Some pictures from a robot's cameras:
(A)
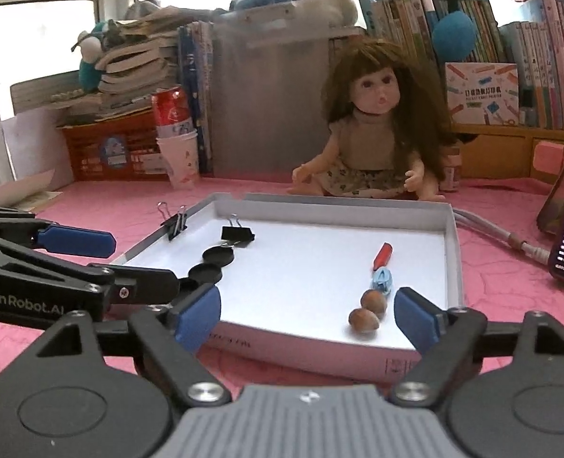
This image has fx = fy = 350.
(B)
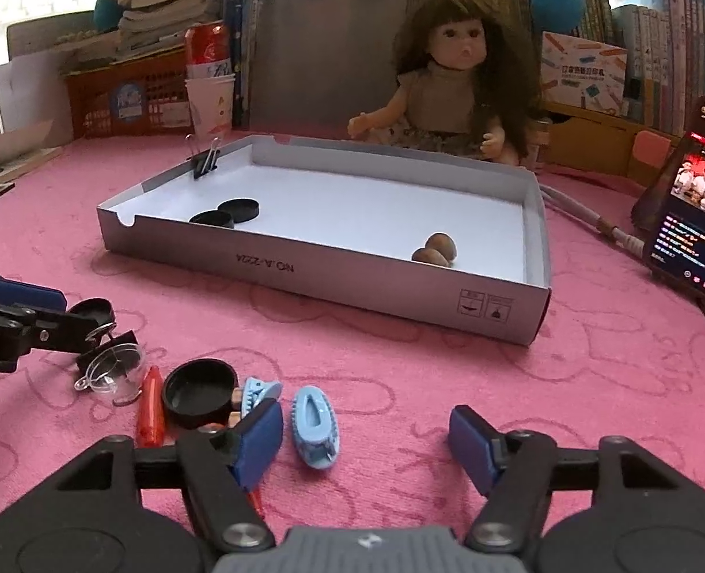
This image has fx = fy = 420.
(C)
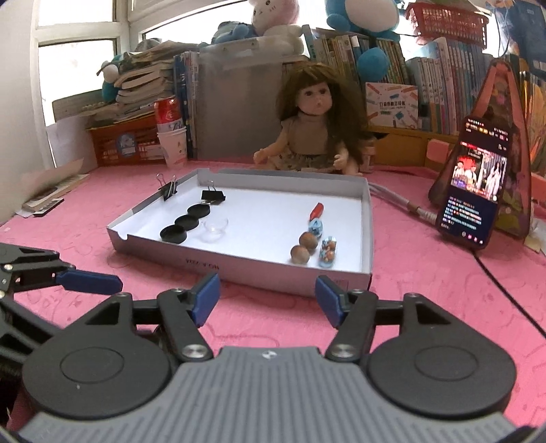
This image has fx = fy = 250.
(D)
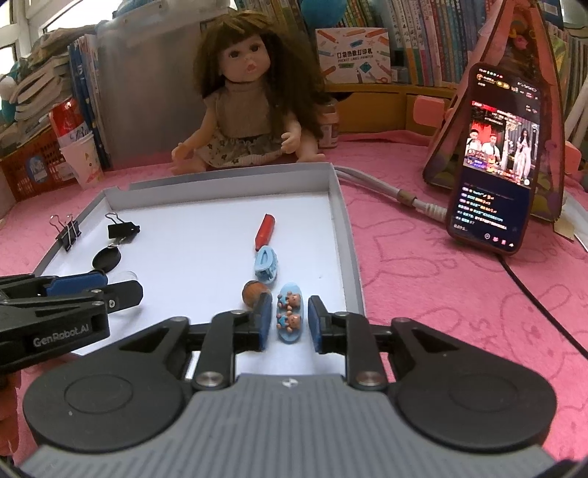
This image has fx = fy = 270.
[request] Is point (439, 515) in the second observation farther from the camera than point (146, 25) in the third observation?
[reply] No.
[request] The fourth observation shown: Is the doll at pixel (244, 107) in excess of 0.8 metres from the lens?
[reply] No.
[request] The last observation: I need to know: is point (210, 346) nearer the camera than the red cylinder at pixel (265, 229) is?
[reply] Yes.
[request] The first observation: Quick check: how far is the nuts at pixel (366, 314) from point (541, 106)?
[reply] 0.452 metres.
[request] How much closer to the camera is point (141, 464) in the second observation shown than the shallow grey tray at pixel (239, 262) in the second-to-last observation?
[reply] 0.136 metres.
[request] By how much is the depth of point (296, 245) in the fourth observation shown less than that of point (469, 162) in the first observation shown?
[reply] 0.249 metres.
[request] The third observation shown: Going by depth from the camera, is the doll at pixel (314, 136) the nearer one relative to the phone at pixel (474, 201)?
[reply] No.
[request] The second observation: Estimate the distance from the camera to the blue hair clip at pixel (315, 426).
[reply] 0.152 metres.
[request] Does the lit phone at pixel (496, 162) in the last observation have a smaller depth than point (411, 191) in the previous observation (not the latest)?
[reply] Yes.
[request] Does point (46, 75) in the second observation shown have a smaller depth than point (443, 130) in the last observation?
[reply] No.
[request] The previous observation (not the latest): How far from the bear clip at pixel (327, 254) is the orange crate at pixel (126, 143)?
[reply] 0.731 metres.
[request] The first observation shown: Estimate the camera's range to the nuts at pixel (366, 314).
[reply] 0.250 metres.
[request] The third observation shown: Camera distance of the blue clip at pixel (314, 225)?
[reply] 0.300 metres.
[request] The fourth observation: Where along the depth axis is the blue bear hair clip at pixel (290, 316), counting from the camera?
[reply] 0.168 metres.
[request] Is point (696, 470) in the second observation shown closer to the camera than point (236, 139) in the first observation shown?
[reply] Yes.
